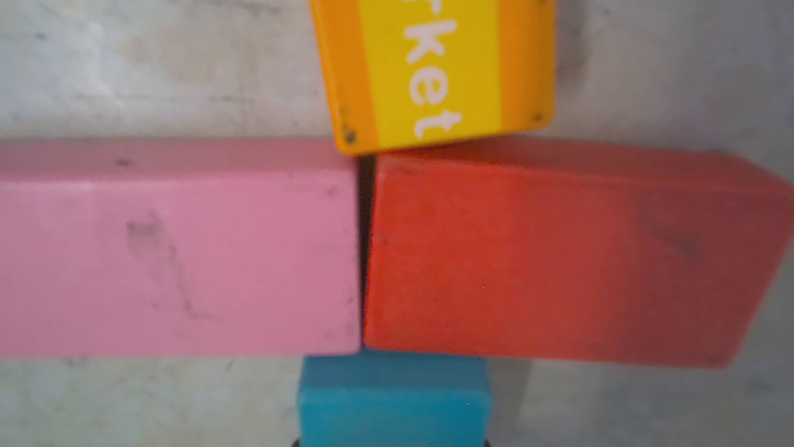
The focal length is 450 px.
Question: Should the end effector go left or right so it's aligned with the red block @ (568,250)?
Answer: right

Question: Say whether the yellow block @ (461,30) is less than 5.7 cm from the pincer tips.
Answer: Nope.

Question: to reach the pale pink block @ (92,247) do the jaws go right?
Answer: Nope.

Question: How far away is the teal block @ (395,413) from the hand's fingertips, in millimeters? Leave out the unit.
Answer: 31

